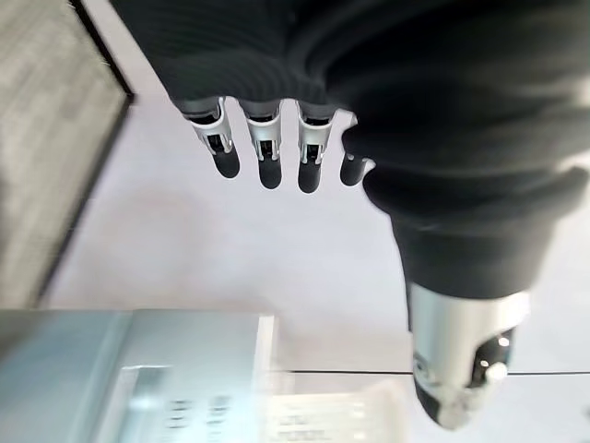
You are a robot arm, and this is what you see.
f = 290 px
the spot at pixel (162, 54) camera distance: 3 in
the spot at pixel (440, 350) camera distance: 4 in
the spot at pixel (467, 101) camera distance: 2 in
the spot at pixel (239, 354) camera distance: 11 in
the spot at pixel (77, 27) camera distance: 37 in
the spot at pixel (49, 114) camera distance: 36 in
